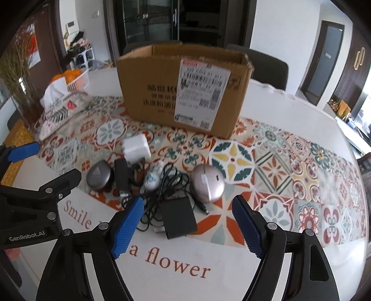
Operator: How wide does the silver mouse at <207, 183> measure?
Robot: 51 mm
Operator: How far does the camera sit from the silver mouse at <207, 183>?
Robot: 197 mm
